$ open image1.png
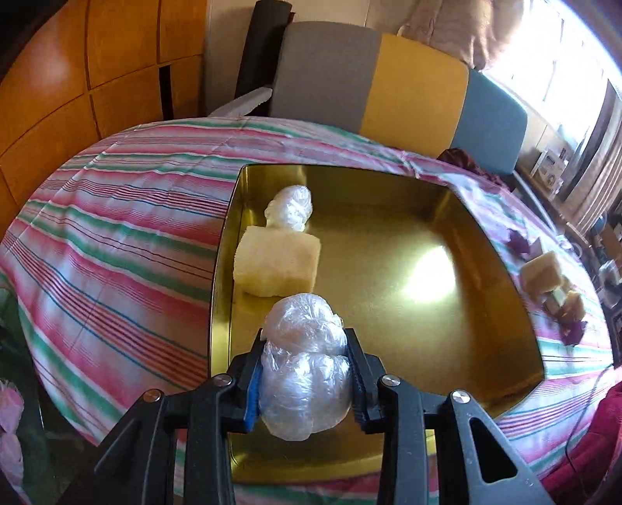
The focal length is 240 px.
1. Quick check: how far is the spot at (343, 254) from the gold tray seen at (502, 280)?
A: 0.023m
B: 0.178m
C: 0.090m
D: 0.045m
B
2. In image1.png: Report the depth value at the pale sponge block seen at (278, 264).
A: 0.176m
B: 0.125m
A
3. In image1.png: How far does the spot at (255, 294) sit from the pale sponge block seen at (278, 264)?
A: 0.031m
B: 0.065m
A
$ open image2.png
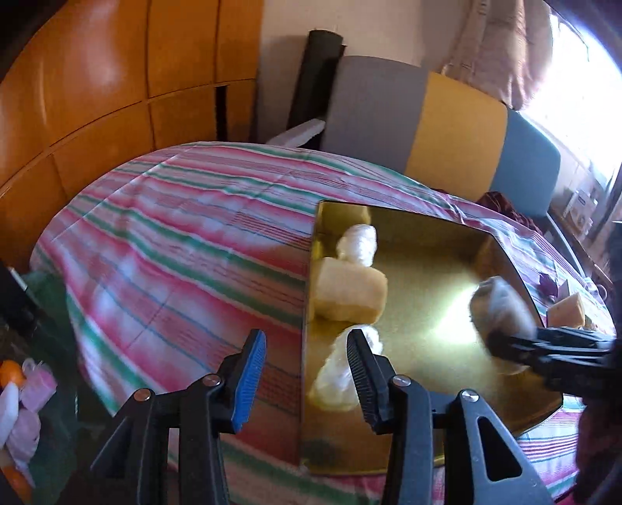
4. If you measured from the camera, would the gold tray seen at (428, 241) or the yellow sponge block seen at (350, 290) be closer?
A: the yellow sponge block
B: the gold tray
A
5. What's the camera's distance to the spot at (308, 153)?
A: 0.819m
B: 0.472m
B
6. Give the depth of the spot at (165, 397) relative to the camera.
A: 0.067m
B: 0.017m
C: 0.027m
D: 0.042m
A
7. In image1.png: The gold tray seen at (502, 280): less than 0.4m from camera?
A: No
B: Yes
B
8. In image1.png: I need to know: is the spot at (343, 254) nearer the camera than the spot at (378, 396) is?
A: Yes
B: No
B
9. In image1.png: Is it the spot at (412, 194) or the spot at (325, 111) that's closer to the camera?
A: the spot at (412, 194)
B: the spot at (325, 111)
A
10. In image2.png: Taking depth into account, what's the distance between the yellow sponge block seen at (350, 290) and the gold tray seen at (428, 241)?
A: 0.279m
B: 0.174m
B
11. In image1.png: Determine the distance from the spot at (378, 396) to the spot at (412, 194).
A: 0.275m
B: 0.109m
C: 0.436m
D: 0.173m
A
